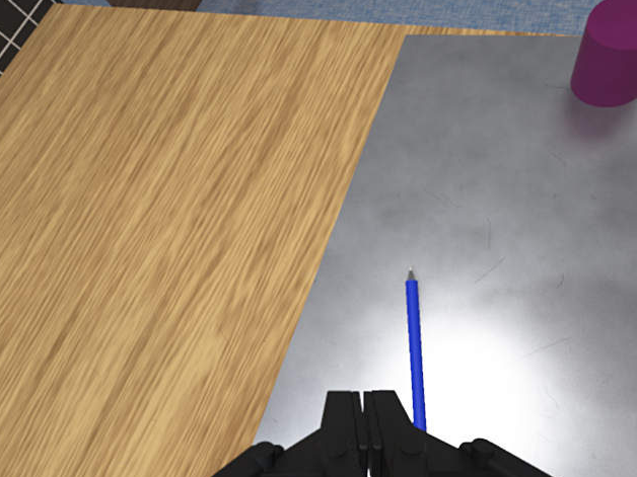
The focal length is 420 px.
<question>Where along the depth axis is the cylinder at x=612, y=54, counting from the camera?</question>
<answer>The distance from the camera to the cylinder at x=612, y=54 is 0.245 m.</answer>
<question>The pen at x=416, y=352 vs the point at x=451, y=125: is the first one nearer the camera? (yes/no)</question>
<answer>Yes</answer>
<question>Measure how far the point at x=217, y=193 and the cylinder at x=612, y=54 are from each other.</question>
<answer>The vector from the point at x=217, y=193 to the cylinder at x=612, y=54 has a length of 0.298 m.</answer>
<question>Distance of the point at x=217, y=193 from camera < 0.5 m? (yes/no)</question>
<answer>Yes</answer>
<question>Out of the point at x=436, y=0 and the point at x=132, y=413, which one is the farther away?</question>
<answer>Seen from the camera, of the point at x=436, y=0 and the point at x=132, y=413 the further one is the point at x=436, y=0.</answer>
